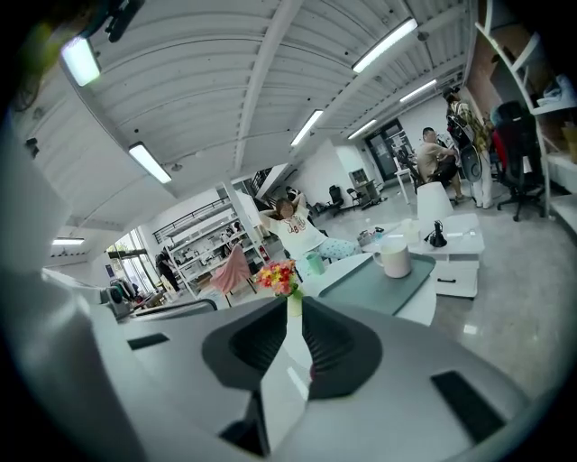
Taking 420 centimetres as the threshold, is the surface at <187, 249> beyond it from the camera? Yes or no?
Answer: no
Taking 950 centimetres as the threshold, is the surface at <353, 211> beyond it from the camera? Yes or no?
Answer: no
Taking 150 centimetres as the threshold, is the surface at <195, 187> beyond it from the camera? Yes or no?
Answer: yes
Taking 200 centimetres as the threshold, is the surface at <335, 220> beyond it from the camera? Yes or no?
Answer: yes
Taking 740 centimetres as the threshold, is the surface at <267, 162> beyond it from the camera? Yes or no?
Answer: no
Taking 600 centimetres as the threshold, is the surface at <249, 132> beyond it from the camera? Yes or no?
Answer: no
